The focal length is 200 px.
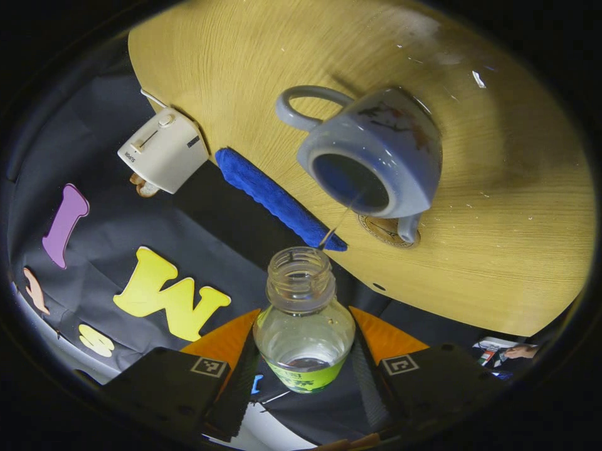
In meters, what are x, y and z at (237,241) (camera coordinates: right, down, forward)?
(-0.180, 0.051, 0.551)

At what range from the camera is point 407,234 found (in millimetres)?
105

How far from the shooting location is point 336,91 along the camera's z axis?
0.093 metres

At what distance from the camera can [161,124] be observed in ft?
0.842

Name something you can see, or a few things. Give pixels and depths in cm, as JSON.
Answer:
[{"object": "cloth", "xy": [277, 199], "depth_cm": 37.0}, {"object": "bottle", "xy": [304, 326], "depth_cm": 8.8}, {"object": "coaster", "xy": [384, 228], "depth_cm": 24.5}, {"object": "toaster", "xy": [164, 150], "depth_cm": 27.7}, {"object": "teapot", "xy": [377, 160], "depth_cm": 6.9}]

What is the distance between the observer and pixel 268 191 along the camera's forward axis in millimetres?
361

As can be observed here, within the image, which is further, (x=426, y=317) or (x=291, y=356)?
(x=426, y=317)

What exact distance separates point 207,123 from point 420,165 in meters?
0.339

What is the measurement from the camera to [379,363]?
0.210ft

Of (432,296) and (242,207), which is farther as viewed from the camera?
(242,207)

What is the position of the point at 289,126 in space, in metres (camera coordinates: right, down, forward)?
(-0.012, -0.115, 0.182)

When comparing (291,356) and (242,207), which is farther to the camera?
(242,207)

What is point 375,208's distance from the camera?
3.87 inches

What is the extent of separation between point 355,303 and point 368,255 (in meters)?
0.481

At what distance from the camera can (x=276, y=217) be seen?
1.929 feet

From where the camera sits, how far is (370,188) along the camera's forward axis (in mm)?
93

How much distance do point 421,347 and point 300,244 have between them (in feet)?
1.797

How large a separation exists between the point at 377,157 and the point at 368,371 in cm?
10.3
